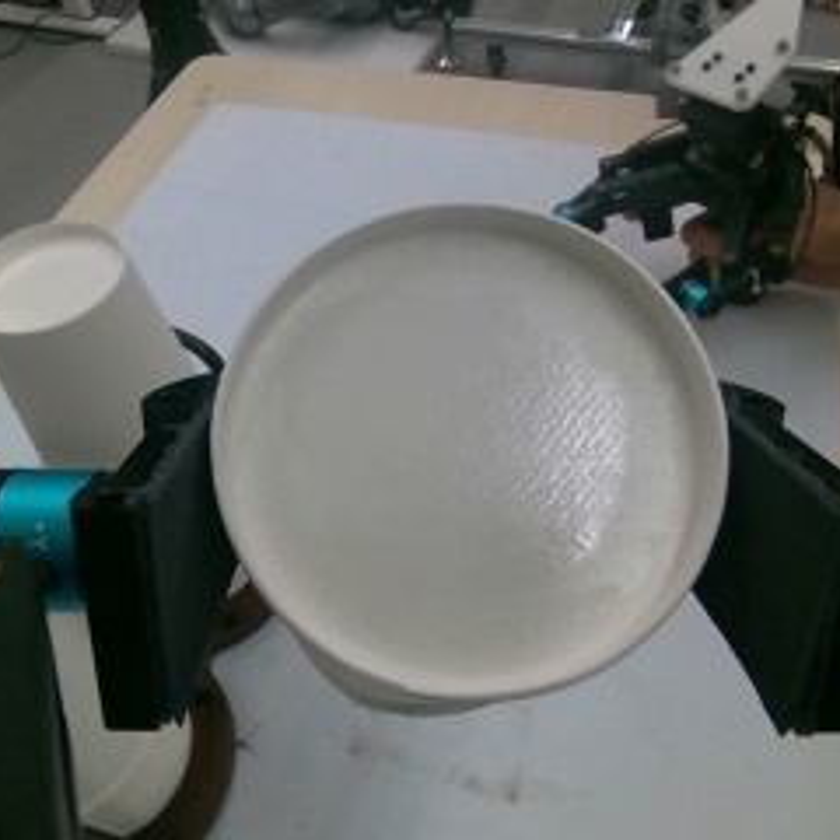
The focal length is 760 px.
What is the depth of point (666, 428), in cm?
8.4
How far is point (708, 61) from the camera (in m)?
0.37
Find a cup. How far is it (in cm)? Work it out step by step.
Position in the image: (71, 330)
Edges: (0, 383), (155, 301)
Size in the image = √((155 - 0)² + (383 - 301)²) = 175 px
Physical size ≈ 5.6 cm
Distance from the camera = focal length × physical size / size in the image = 760 × 5.6 / 175 = 24.3 cm
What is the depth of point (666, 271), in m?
0.51
